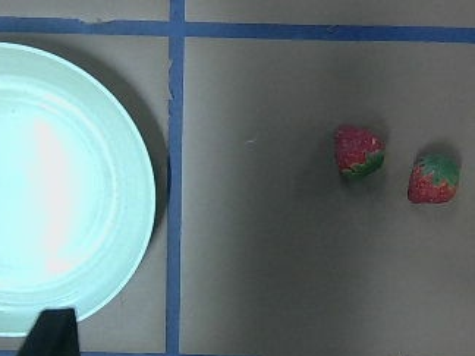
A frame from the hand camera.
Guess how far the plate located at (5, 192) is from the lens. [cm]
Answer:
46.6 cm
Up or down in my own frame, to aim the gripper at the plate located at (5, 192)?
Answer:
Down
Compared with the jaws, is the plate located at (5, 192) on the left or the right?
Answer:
Left
